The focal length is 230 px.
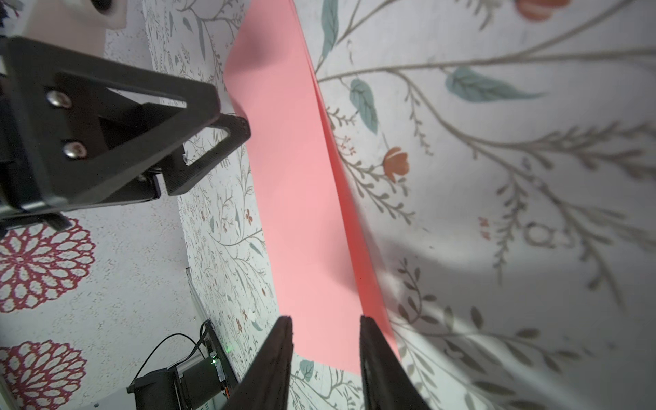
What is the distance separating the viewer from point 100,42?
152mm

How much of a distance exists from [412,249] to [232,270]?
260 mm

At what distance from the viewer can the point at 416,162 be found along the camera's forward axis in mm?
81

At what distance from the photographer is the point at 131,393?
346 millimetres

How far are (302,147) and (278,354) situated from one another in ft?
0.30

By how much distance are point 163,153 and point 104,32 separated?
0.368ft

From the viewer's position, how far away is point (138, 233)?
56.6 cm

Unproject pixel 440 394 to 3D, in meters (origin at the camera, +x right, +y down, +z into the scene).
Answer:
(0.045, 0.072, 0.091)

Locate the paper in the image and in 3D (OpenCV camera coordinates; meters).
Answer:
[294,177], at (-0.019, -0.013, 0.140)

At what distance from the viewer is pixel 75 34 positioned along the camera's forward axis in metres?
0.14

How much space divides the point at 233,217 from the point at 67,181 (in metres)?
0.15

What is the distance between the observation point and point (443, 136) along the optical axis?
7.3 cm

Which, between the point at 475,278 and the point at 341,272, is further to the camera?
the point at 341,272

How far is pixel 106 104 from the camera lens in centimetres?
14.1

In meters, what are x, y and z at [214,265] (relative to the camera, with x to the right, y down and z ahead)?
(-0.180, 0.100, 0.367)

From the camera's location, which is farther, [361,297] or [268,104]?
[268,104]

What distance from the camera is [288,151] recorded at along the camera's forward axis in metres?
0.14

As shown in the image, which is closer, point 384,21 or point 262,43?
point 384,21
